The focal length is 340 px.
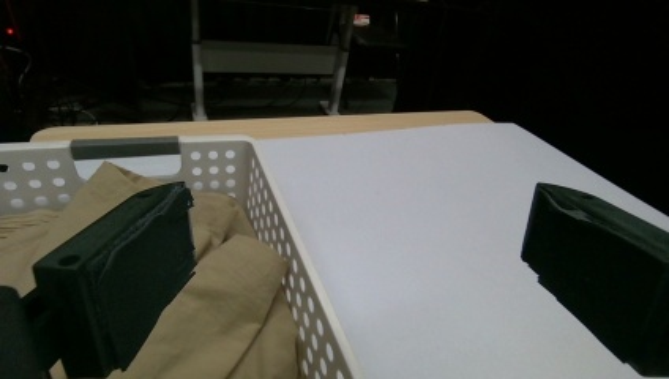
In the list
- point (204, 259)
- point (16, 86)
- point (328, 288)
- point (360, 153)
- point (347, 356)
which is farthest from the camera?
point (16, 86)

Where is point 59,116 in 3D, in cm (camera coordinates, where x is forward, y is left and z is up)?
(156.7, 127.2, 34.1)

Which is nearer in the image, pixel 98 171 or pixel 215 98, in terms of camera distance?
pixel 98 171

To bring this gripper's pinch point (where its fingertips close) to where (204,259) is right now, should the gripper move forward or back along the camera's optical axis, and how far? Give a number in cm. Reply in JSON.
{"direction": "forward", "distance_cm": 10.9}

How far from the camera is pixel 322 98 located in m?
2.14

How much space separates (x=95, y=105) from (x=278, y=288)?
1949 millimetres

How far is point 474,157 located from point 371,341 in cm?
38.8

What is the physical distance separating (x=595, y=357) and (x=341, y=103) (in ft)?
6.42

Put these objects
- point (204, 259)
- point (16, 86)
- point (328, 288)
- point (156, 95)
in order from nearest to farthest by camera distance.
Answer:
point (204, 259), point (328, 288), point (16, 86), point (156, 95)

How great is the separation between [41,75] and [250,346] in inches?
76.96

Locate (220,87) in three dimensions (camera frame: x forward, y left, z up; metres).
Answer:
(2.039, 0.684, 0.610)

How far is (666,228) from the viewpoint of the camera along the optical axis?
0.47m

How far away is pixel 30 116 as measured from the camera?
1.43m

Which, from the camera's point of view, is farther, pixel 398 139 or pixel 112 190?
pixel 398 139

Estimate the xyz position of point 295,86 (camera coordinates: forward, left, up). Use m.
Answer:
(2.239, 0.254, 0.679)

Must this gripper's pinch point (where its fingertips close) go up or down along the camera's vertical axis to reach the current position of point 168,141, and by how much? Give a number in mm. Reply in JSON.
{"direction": "up", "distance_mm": 49}

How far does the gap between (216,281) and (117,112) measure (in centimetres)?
183.9

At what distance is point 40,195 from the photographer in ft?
0.88

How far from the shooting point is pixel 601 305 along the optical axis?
0.07m

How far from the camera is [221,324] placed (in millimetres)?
209

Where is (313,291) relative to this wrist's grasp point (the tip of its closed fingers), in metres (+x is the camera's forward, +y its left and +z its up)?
(0.086, 0.022, -0.052)

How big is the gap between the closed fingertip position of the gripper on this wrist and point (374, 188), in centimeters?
32.0

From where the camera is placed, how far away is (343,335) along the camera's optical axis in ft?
0.59

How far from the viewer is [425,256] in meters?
0.35

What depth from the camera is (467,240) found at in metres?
0.39

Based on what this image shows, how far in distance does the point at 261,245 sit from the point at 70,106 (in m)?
1.91

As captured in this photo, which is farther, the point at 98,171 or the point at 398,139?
the point at 398,139
